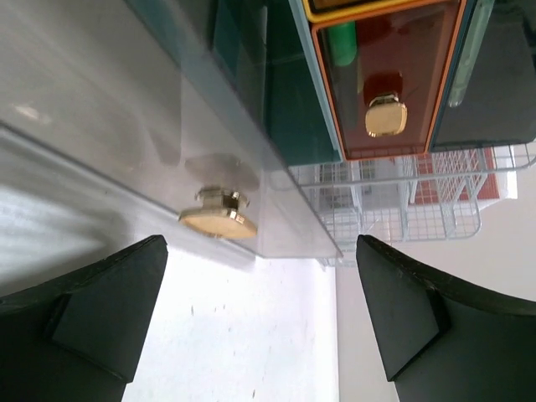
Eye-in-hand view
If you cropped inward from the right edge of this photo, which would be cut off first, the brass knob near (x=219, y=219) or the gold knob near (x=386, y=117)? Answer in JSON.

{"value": "the gold knob"}

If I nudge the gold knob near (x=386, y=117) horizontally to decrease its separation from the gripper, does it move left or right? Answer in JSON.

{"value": "left"}

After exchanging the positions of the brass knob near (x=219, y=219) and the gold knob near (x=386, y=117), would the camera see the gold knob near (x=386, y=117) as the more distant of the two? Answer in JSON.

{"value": "no"}

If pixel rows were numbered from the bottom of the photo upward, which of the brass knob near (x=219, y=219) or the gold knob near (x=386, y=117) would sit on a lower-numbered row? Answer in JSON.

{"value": "the brass knob"}

